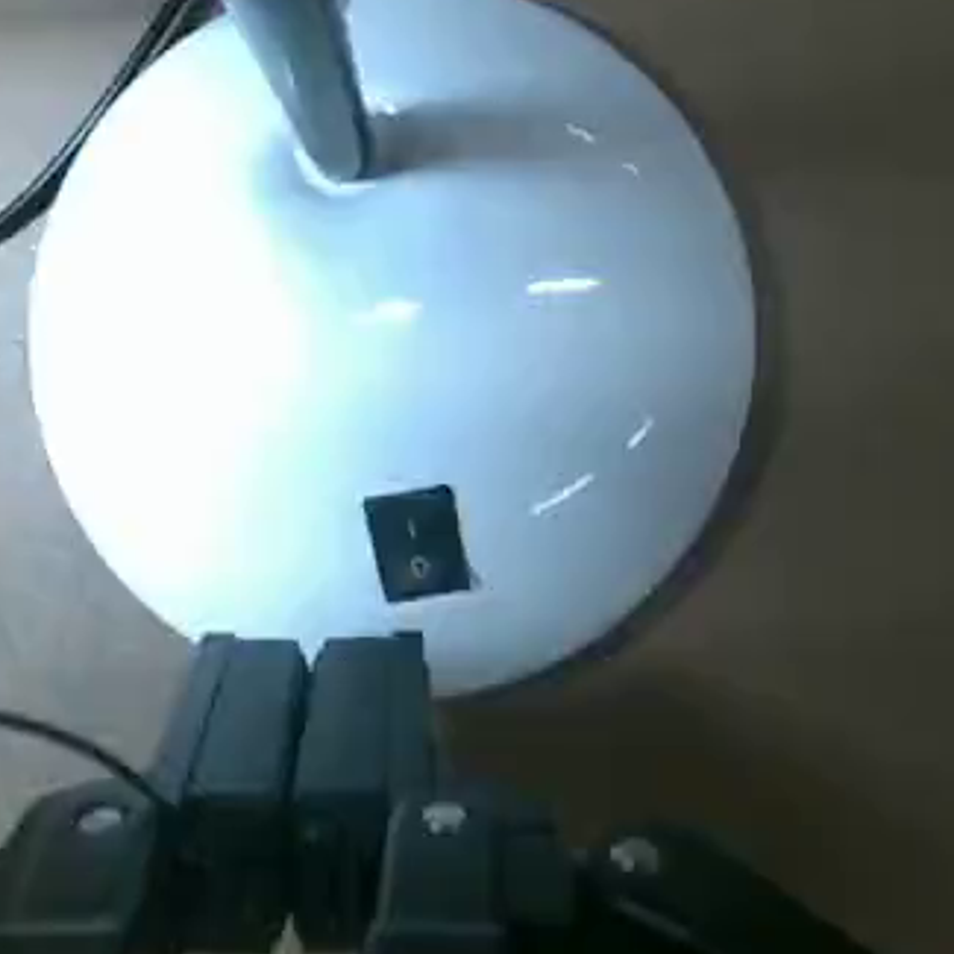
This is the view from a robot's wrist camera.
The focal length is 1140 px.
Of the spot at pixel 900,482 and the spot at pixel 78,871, the spot at pixel 78,871 is higher.
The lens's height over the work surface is 8.9 inches.
